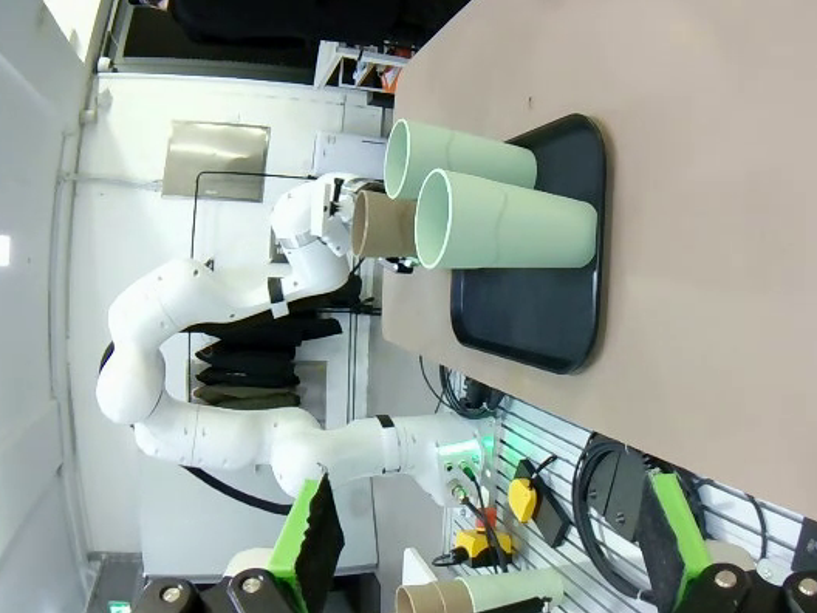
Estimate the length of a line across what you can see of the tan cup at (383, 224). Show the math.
Physical size ≈ 7.7 cm
Opposite edges: (383, 194), (383, 256)
Apparent size = 256 − 194 = 62 px
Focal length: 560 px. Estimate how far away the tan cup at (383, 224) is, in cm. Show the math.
Distance = focal length × physical size / apparent size = 560 × 7.7 / 62 = 69.5 cm
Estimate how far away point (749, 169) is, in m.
0.358
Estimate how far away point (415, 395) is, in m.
3.561
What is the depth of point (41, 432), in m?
2.900
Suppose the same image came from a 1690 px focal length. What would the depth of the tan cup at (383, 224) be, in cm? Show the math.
Distance = focal length × physical size / apparent size = 1690 × 7.7 / 62 = 209.9 cm
